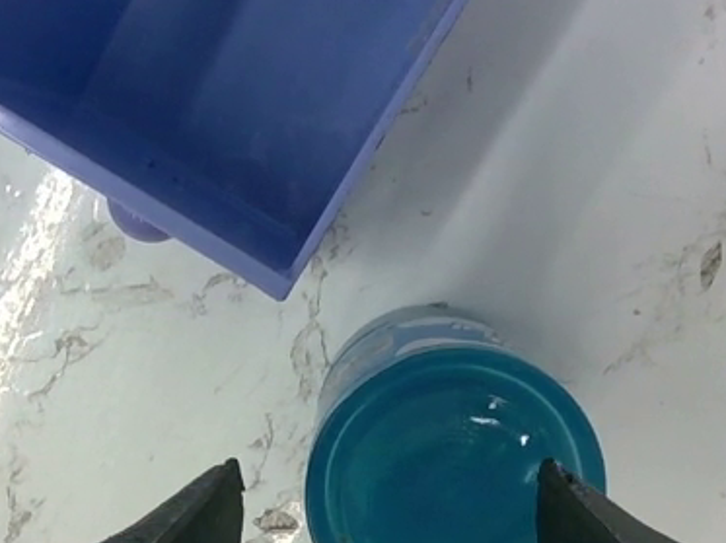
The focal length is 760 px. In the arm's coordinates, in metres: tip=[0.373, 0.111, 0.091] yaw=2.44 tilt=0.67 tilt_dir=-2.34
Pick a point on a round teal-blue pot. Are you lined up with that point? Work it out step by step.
Round teal-blue pot: pixel (450, 495)
Where the gripper would land if lowered straight down: (385, 468)
Error right in the image: about 0.014 m
Error up in the image: about -0.005 m
Image right, in the arm's axes = (cos(yaw), sin(yaw)) = (cos(2.44), sin(2.44)) = (-0.764, 0.645)
Image up, in the arm's axes = (-sin(yaw), cos(yaw)) = (-0.645, -0.764)
Move = error right * image right + error up * image up = 0.014 * (-0.764, 0.645) + (-0.005) * (-0.645, -0.764) = (-0.007, 0.013) m
New position = tip + move = (0.373, 0.111) + (-0.007, 0.013) = (0.366, 0.124) m
Distance to move = sqrt((-0.007)^2 + 0.013^2) = 0.015 m
Lined up (within 0.02 m)? 0.015 < 0.02, so yes
